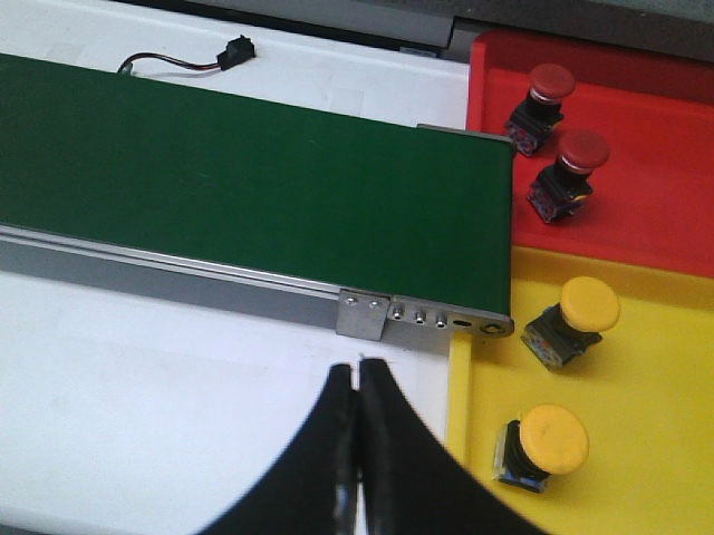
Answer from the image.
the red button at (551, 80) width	3.5 cm.
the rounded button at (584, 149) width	3.7 cm.
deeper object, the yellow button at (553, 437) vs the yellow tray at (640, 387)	The yellow tray.
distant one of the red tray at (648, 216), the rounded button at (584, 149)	The red tray.
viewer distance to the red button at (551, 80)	45.3 cm.
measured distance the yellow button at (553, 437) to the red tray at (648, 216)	26.7 cm.
